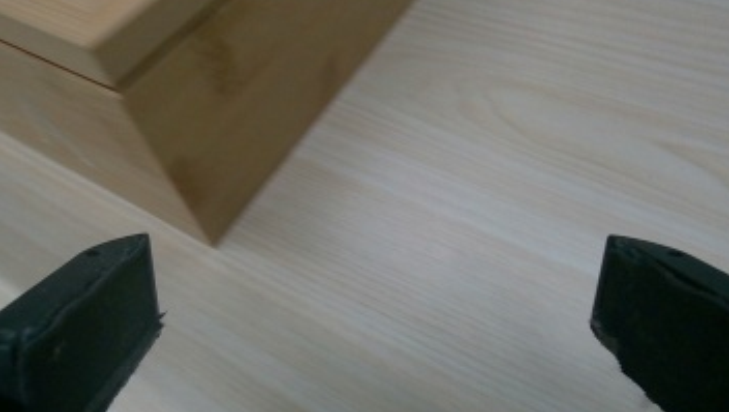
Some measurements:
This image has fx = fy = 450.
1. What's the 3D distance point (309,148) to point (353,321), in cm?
roughly 7.7 centimeters
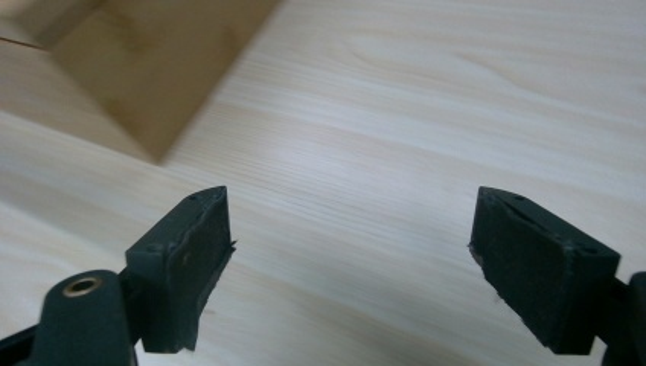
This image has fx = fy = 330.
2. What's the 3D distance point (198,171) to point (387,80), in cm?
roughly 11.4 centimeters
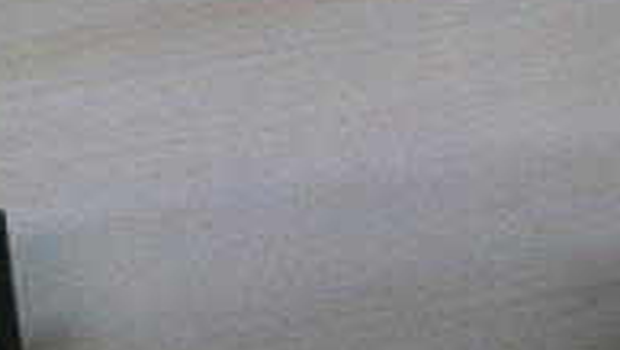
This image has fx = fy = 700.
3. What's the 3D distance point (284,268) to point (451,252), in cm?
roughly 2.6 centimeters
